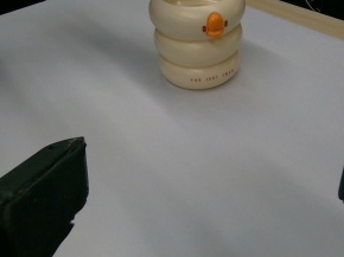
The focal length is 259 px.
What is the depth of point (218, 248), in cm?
19.0
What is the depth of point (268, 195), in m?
0.214
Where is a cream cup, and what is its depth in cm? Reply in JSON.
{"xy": [197, 33], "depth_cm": 25.0}
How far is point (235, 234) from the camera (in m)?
0.195
